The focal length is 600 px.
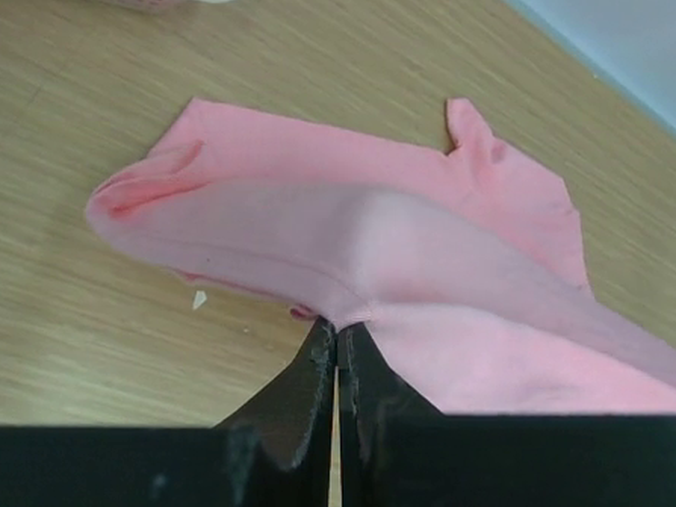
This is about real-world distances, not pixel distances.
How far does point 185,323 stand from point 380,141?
0.264 metres

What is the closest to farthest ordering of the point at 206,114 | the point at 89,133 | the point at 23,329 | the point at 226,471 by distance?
the point at 226,471, the point at 23,329, the point at 89,133, the point at 206,114

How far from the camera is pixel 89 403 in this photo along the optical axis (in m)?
0.428

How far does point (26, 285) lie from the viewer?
419mm

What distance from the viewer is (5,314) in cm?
41.0

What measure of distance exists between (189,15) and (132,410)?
0.328m

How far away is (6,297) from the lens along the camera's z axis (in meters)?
0.412

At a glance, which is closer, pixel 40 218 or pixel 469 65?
pixel 40 218

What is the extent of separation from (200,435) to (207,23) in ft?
1.768

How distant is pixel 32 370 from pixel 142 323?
80mm

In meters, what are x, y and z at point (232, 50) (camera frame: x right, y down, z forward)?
(-0.093, -0.179, 0.527)

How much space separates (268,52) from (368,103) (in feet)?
0.366

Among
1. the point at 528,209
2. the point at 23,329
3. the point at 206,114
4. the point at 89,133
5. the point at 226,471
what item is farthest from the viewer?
the point at 528,209

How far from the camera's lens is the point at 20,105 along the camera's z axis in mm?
433

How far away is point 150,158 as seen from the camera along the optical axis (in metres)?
0.471

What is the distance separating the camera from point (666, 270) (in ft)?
2.698

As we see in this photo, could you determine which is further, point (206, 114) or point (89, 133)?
point (206, 114)

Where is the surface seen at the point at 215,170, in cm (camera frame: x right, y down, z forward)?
(-10.2, -7.0, 50.1)

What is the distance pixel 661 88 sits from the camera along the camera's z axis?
844 millimetres

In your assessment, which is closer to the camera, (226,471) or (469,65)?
(226,471)

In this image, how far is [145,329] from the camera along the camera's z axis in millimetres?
456

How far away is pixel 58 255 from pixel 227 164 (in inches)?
6.00

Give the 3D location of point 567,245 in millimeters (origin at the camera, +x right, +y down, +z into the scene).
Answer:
(281, -9, 717)
